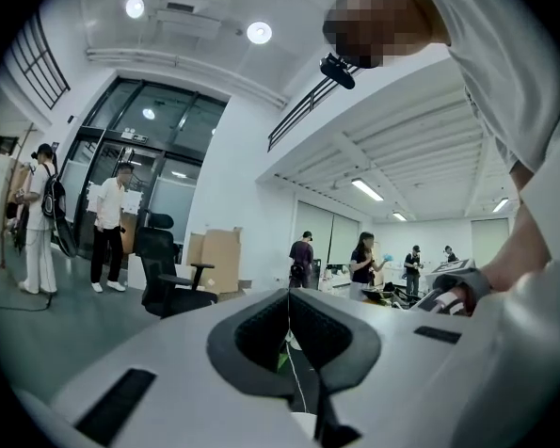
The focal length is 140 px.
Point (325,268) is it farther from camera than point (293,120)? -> Yes
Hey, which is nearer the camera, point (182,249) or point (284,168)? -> Point (182,249)
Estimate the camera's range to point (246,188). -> Around 3.01 m
